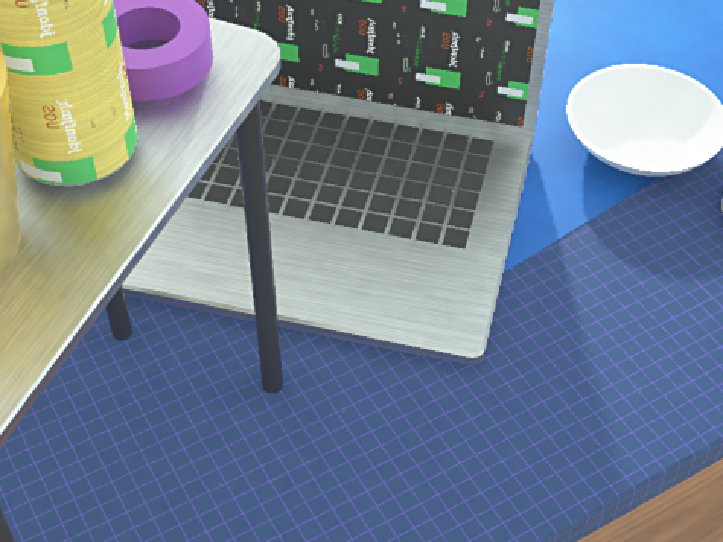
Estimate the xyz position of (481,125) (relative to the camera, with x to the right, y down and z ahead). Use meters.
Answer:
(0.090, -0.109, 0.893)

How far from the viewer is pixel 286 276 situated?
800mm

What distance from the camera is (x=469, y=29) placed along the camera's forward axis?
840 millimetres

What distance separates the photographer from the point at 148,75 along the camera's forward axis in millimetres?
537

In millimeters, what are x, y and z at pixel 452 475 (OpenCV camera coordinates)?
(54, 121, 713)

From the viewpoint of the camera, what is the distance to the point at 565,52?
975mm

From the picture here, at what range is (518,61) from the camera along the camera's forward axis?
0.847 m

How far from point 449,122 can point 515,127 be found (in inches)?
1.96

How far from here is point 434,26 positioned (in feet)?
2.774

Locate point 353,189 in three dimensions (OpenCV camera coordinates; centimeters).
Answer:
(-0.5, -5.8, 85.3)

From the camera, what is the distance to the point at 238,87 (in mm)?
554

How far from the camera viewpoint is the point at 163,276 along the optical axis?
80.0 centimetres

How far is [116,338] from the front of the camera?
78.0cm
